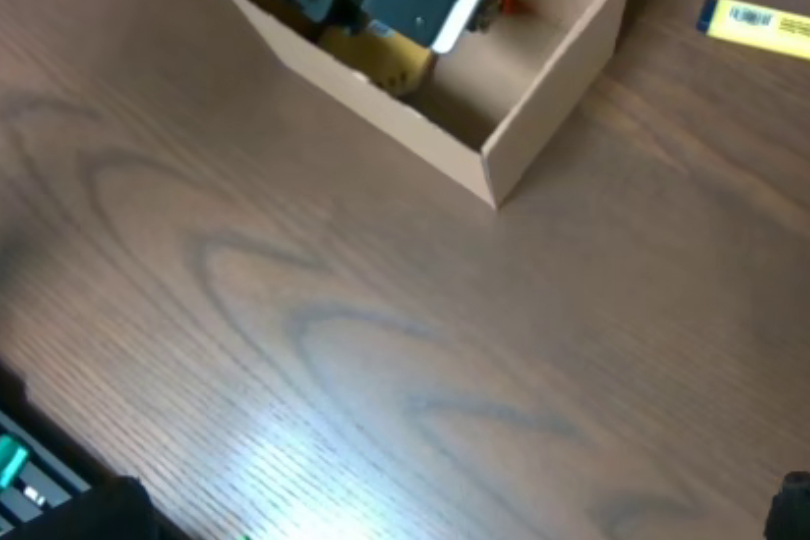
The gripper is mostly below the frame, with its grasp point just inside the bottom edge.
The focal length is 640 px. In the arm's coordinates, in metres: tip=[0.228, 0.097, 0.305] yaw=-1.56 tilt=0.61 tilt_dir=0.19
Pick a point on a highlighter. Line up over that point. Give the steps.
Highlighter: at (753, 24)
Going straight down, the gripper lands at: (517, 435)
Offset right in the picture ≈ 0.156 m
Offset up in the picture ≈ 0.261 m
Picture right, in the arm's axes = (cos(yaw), sin(yaw)) = (cos(-1.56), sin(-1.56)) = (0.011, -1.000)
Picture up, in the arm's axes = (-sin(yaw), cos(yaw)) = (1.000, 0.011)
Move = offset right × picture right + offset up × picture up = 0.156 × (0.011, -1.000) + 0.261 × (1.000, 0.011) = (0.263, -0.153) m
Goal = tip + move = (0.228, 0.097) + (0.263, -0.153) = (0.491, -0.056) m
Length of the move = √(0.263² + (-0.153)²) = 0.304 m
Already lined up (within 0.02 m)? 0.304 ≥ 0.02, so no
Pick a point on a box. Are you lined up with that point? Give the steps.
Box: at (478, 120)
Going straight down, the gripper lands at: (517, 435)
Offset right in the picture ≈ -0.024 m
Offset up in the picture ≈ 0.210 m
Picture right, in the arm's axes = (cos(yaw), sin(yaw)) = (cos(-1.56), sin(-1.56)) = (0.011, -1.000)
Picture up, in the arm's axes = (-sin(yaw), cos(yaw)) = (1.000, 0.011)
Move = offset right × picture right + offset up × picture up = -0.024 × (0.011, -1.000) + 0.210 × (1.000, 0.011) = (0.210, 0.026) m
Goal = tip + move = (0.228, 0.097) + (0.210, 0.026) = (0.438, 0.123) m
Length of the move = √(0.210² + 0.026²) = 0.212 m
Lined up (within 0.02 m)? 0.212 ≥ 0.02, so no
